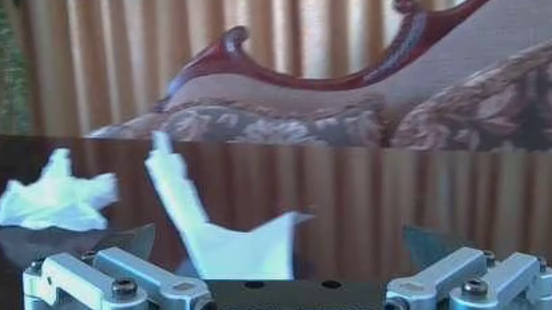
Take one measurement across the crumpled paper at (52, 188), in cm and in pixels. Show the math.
Physical size ≈ 7.9 cm
Endpoints: (6, 186), (117, 192)
Size in pixels = √((117 - 6)² + (192 - 186)²) = 111 px
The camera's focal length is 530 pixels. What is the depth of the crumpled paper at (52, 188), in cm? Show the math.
Distance from the camera = focal length × physical size / size in pixels = 530 × 7.9 / 111 = 37.7 cm
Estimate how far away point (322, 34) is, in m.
2.23
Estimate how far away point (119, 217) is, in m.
0.40
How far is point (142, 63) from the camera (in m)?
2.57
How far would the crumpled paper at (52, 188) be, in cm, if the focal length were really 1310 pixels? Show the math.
Distance from the camera = focal length × physical size / size in pixels = 1310 × 7.9 / 111 = 93.2 cm
